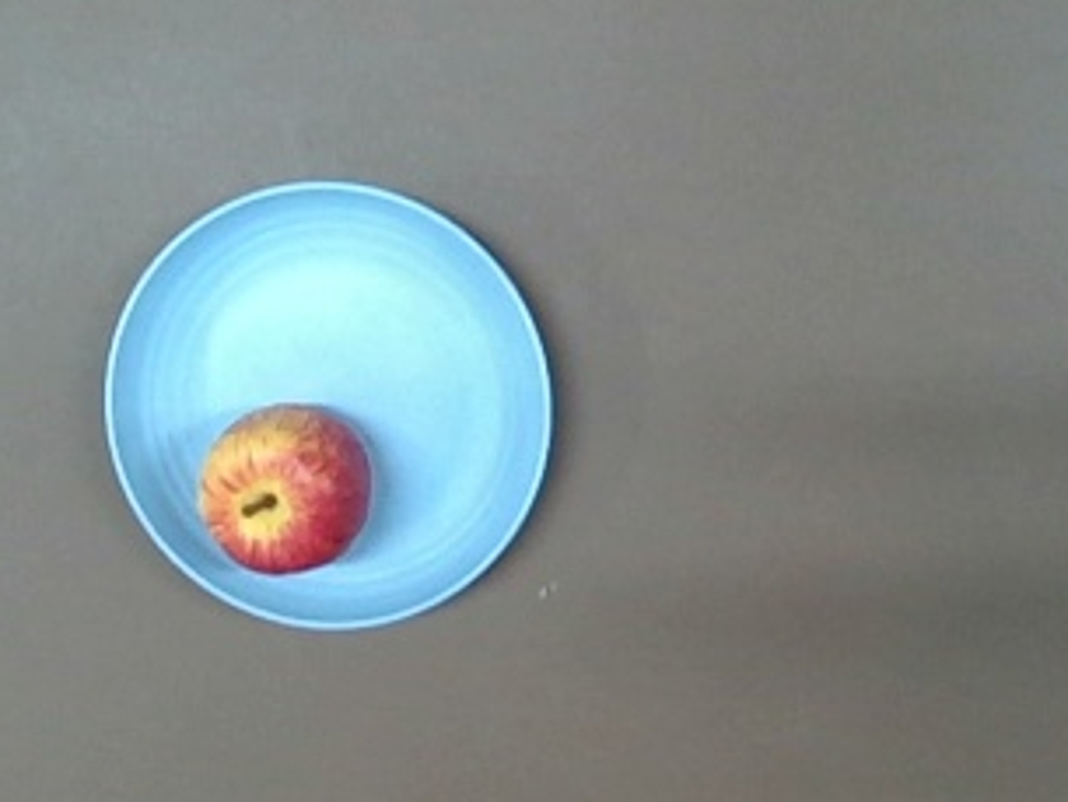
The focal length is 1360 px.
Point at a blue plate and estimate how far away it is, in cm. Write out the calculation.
Location: (330, 295)
Opposite edges: (169, 246), (489, 566)
Span in the image = √((489 - 169)² + (566 - 246)²) = 453 px
Real span ≈ 20.0 cm
Distance = focal length × real span / span in the image = 1360 × 20.0 / 453 = 60.0 cm
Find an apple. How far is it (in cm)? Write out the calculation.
Location: (285, 481)
Opposite edges: (201, 488), (369, 488)
Span in the image = 369 - 201 = 168 px
Real span ≈ 7.0 cm
Distance = focal length × real span / span in the image = 1360 × 7.0 / 168 = 56.7 cm
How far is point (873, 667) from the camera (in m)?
0.644
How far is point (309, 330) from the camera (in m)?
0.617
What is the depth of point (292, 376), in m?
0.622
